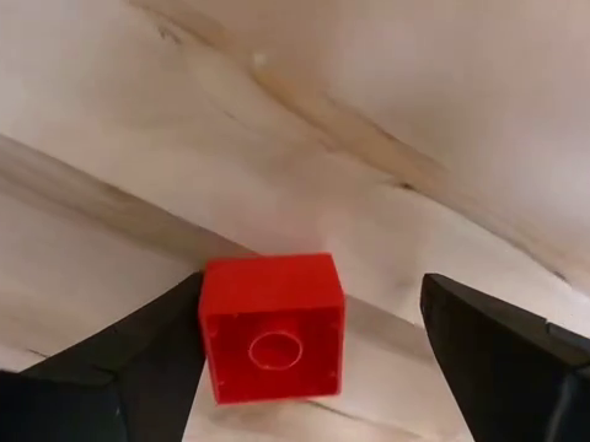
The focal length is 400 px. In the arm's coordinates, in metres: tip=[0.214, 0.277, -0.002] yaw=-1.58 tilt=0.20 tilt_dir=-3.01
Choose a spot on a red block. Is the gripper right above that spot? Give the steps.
Red block: at (272, 301)
Where the gripper would land: (322, 290)
Offset right in the image ≈ -0.014 m
Offset up in the image ≈ 0.010 m (as if seen from straight overhead; perspective puts the point's pixel below the landing spot)
Image right, in the arm's axes = (cos(yaw), sin(yaw)) = (cos(-1.58), sin(-1.58)) = (-0.009, -1.000)
Image up, in the arm's axes = (-sin(yaw), cos(yaw)) = (1.000, -0.009)
Move = offset right × image right + offset up × image up = -0.014 × (-0.009, -1.000) + 0.010 × (1.000, -0.009) = (0.010, 0.014) m
Goal = tip + move = (0.214, 0.277) + (0.010, 0.014) = (0.224, 0.291) m
Distance to move = √(0.010² + 0.014²) = 0.017 m
Lined up (within 0.02 m)? 0.017 < 0.02, so yes
